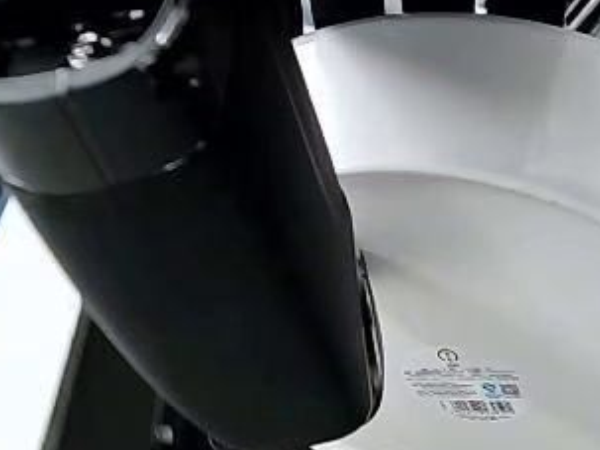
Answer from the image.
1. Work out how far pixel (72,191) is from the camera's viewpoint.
Around 0.058 m.
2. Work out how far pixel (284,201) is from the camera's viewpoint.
Around 0.063 m.
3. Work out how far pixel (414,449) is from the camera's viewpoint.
Around 0.175 m.
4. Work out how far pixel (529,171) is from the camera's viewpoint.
Around 0.091 m.
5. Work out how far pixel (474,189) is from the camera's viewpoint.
Around 0.092 m.
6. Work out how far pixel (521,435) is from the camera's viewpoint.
Around 0.158 m.
